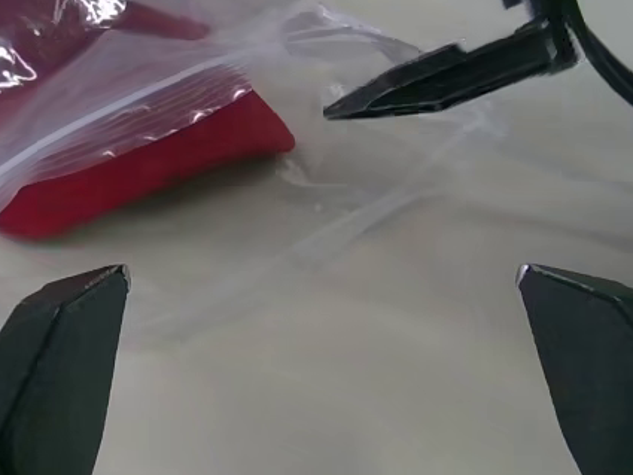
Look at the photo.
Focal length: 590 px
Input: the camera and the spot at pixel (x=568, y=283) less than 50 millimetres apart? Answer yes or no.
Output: No
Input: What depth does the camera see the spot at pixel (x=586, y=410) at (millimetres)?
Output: ~85 millimetres
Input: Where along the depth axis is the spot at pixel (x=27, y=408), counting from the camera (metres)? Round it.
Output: ~0.06 metres
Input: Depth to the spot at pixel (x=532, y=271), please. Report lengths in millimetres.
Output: ~105 millimetres
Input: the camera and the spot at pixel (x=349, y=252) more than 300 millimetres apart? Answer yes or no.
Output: No
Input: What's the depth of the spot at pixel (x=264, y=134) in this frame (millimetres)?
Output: ~241 millimetres
